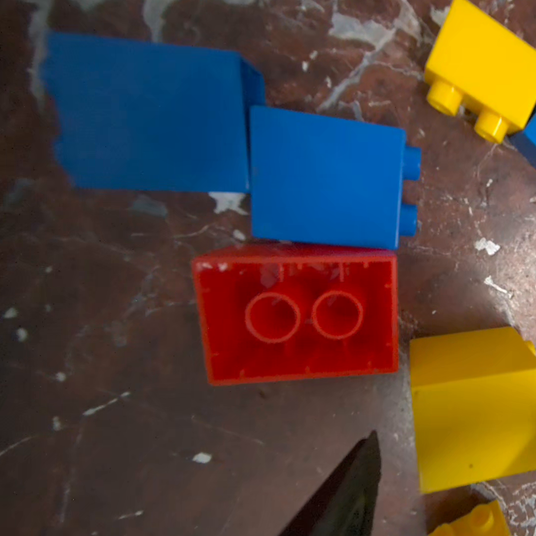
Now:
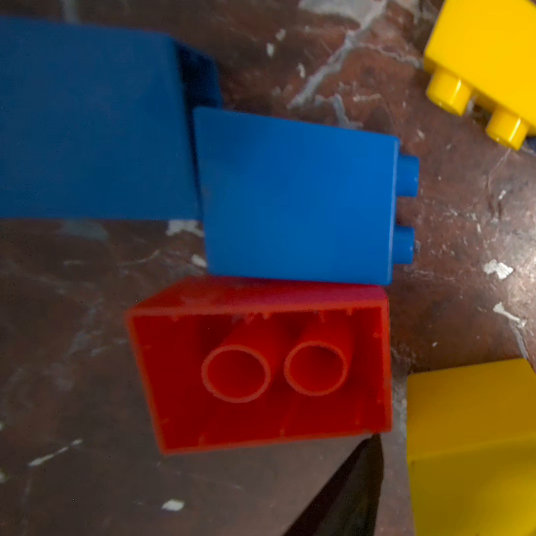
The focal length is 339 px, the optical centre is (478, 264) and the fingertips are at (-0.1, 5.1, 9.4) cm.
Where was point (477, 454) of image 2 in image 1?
[471, 388]
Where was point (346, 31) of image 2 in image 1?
[364, 52]
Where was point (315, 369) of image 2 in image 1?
[336, 316]
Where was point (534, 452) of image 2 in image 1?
[519, 392]
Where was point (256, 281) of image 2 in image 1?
[291, 244]
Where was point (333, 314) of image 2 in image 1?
[353, 267]
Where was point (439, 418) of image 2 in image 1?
[438, 364]
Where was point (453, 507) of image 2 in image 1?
[450, 436]
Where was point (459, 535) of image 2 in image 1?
[456, 463]
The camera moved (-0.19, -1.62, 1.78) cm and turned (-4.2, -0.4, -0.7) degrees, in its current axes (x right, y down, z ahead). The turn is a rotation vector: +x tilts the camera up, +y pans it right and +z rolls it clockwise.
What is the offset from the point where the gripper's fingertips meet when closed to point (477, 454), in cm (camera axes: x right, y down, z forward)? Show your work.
Same point in image 1: (471, 388)
Lens distortion: small
Corrected for the turn = (471, 388) rotated by (4.2, 0.4, 0.7) degrees = (472, 360)
Shift in y = 360 - 454 = -94 px
Pixels from centre = 360 - 264 = 96 px
Depth = (focal length · move down - pixels from centre · move ahead) / shift = (339 · (-1.62) - 96 · 1.78) / (-94) = (-549.18 - 170.88) / (-94) = -720.06 / (-94) = 7.7 cm
Right of the camera ≈ 0.0 cm
Down from the camera ≈ 4.0 cm
Offset = (right, down, depth) - fingertips = (0.0, 4.0, 7.7) - (-0.1, 5.1, 9.4) = (0.1, -1.1, -1.7) cm
Would closing now pinch that exact spot? maybe
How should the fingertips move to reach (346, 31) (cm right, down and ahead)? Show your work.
Same point in image 1: (364, 52)
Lens distortion: small
Corrected for the turn = (364, 52) rotated by (4.2, 0.4, 0.7) degrees = (364, 15)
Shift in x = 364 - 346 = 18 px
Pixels from centre = 364 - 478 = -114 px
Depth = (focal length · move right - pixels from centre · move ahead) / shift = (339 · (-0.19) - (-114) · 1.78) / 18 = (-64.41 - (-202.92)) / 18 = 138.51 / 18 = 7.7 cm
Right of the camera ≈ -3.0 cm
Down from the camera ≈ -5.0 cm
Offset = (right, down, depth) - fingertips = (-3.0, -5.0, 7.7) - (-0.1, 5.1, 9.4) = (-2.9, -10.1, -1.7) cm
Would closing now pinch that exact spot? no
